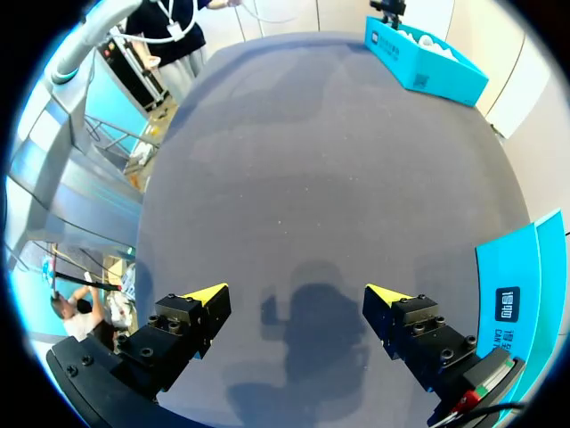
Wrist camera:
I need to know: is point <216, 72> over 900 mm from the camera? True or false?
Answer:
false
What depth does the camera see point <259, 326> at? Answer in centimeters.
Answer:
approximately 22.1 cm
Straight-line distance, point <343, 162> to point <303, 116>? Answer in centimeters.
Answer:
approximately 13.3 cm
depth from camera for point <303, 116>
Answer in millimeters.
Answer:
approximately 326 mm
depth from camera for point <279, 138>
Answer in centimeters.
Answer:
approximately 31.3 cm
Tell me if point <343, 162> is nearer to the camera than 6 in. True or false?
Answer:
false
